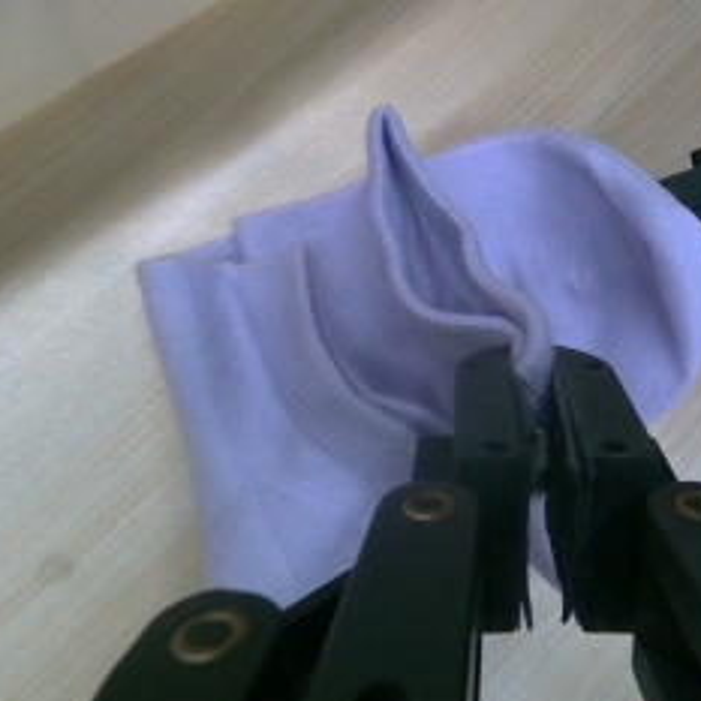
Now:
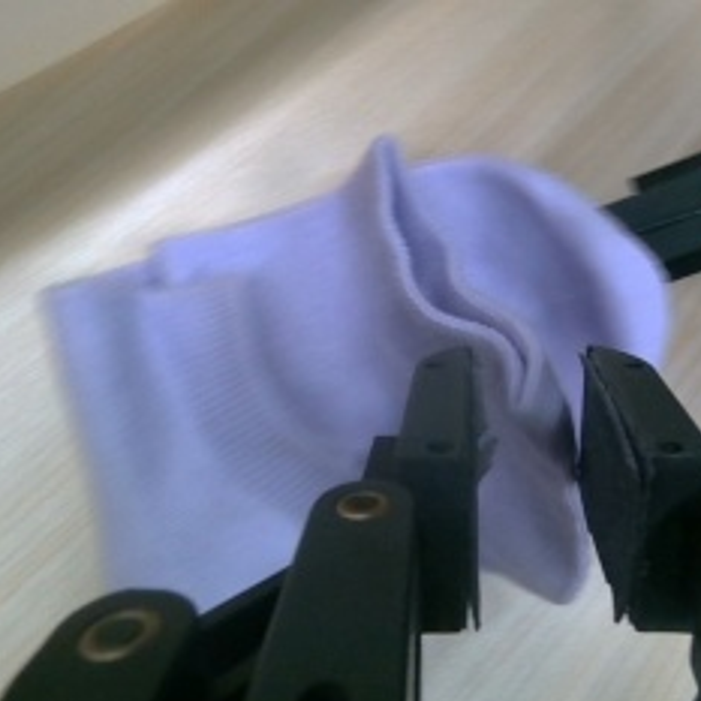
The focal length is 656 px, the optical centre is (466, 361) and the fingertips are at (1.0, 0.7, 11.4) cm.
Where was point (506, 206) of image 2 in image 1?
[566, 178]
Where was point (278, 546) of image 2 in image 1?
[348, 496]
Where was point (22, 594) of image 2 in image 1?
[119, 528]
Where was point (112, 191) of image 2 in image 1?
[195, 166]
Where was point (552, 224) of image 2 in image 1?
[610, 196]
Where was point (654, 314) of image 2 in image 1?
out of view
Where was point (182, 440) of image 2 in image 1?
[260, 398]
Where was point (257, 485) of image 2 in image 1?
[326, 443]
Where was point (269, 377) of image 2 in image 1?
[340, 342]
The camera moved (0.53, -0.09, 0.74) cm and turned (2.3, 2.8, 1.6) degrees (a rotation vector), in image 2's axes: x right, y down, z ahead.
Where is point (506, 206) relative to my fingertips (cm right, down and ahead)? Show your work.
Match in image 1: (566, 178)
Lens distortion: small
Corrected for the turn = (566, 178) rotated by (-2.3, -2.8, -1.6) degrees = (528, 205)
Parallax in x = 528 − 506 = 22 px
Pixels from centre = 528 − 466 = 62 px
Depth = (focal length × move right − pixels from centre × move ahead) ÷ parallax = (656 × 0.53 − 62 × 0.74) ÷ 22 = (347.68 − 45.88) ÷ 22 = 301.8 ÷ 22 = 13.7 cm
Right of the camera = (x − centre x) × depth ÷ focal length = (506 − 466) × 13.7 ÷ 656 = 0.8 cm
Down from the camera = (y − centre y) × depth ÷ focal length = (206 − 361) × 13.7 ÷ 656 = -3.2 cm
From the fingertips = (right, down, depth) − fingertips = (0.8, -3.2, 13.7) − (1.0, 0.7, 11.4) = (-0.2, -3.9, 2.3) cm
Between the fingers? no
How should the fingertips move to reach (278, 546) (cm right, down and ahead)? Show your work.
Match in image 1: (348, 496)
Lens distortion: small
Corrected for the turn = (348, 496) rotated by (-2.3, -2.8, -1.6) degrees = (318, 529)
Parallax in x = 318 − 278 = 40 px
Pixels from centre = 318 − 466 = -148 px
Depth = (focal length × move right − pixels from centre × move ahead) ÷ parallax = (656 × 0.53 − (-148) × 0.74) ÷ 40 = (347.68 − (-109.52)) ÷ 40 = 457.2 ÷ 40 = 11.4 cm
Right of the camera = (x − centre x) × depth ÷ focal length = (278 − 466) × 11.4 ÷ 656 = -3.3 cm
Down from the camera = (y − centre y) × depth ÷ focal length = (546 − 361) × 11.4 ÷ 656 = 3.2 cm
From the fingertips = (right, down, depth) − fingertips = (-3.3, 3.2, 11.4) − (1.0, 0.7, 11.4) = (-4.3, 2.5, 0.0) cm
Between the fingers? no
